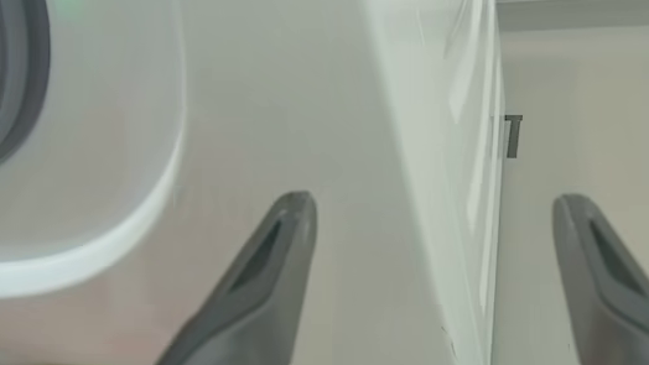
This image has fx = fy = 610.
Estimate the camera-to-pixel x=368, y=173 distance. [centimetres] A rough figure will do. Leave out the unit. 27
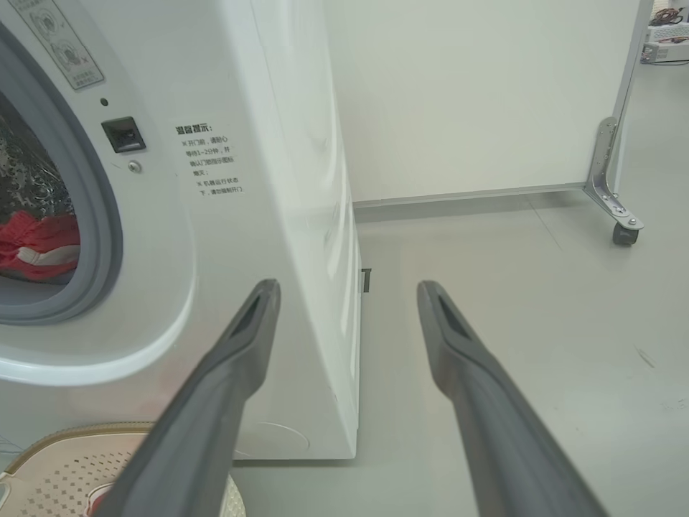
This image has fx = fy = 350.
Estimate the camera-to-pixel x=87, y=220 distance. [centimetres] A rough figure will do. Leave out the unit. 27
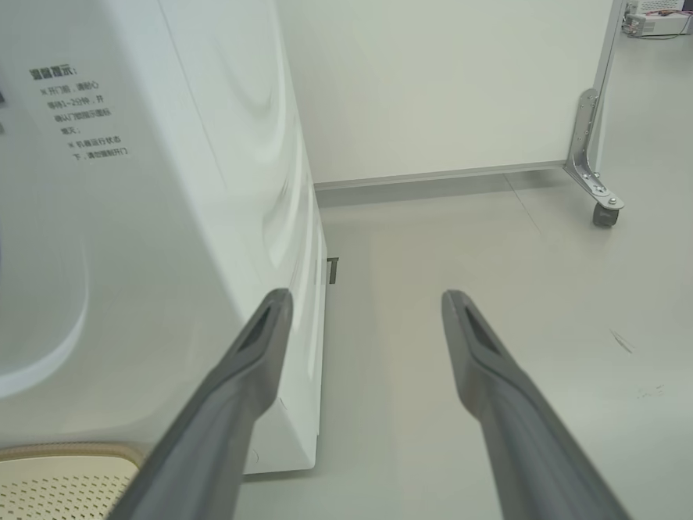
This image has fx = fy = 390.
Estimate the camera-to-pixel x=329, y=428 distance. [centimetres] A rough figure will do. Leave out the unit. 53
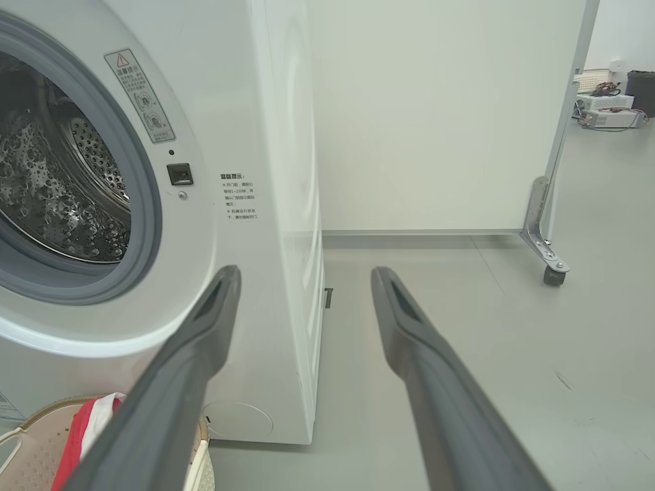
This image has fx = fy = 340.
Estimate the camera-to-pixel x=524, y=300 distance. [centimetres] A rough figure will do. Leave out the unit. 89
